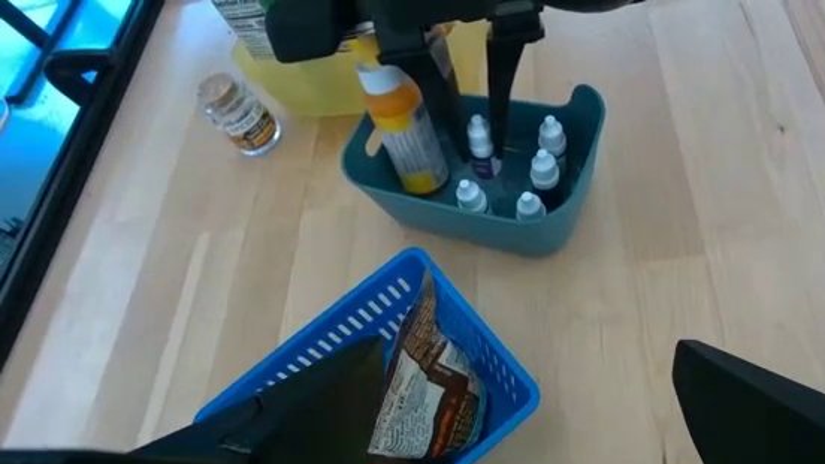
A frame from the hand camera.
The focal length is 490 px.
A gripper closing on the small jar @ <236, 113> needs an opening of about 4 centimetres.
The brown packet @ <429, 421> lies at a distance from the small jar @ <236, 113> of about 30 centimetres.
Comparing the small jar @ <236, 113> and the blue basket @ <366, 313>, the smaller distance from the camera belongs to the blue basket.
